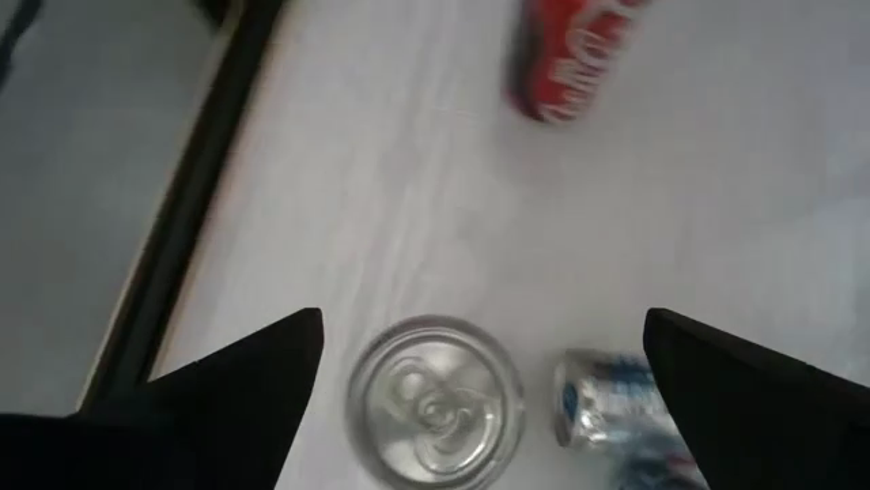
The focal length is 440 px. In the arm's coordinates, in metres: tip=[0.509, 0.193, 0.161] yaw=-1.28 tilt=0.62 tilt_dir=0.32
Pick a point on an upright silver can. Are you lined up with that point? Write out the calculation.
Upright silver can: pixel (435, 399)
Going straight down, the gripper lands at: (473, 337)
Error right in the image ~ -0.013 m
Error up in the image ~ -0.019 m
Image right, in the arm's axes = (cos(yaw), sin(yaw)) = (cos(-1.28), sin(-1.28)) = (0.287, -0.958)
Image up, in the arm's axes = (-sin(yaw), cos(yaw)) = (0.958, 0.287)
Move = error right * image right + error up * image up = -0.013 * (0.287, -0.958) + (-0.019) * (0.958, 0.287) = (-0.022, 0.007) m
Target = tip + move = (0.509, 0.193) + (-0.022, 0.007) = (0.487, 0.200) m
Distance to move = sqrt((-0.022)**2 + 0.007**2) = 0.023 m
Lined up (within 0.02 m)? 0.023 >= 0.02, so no
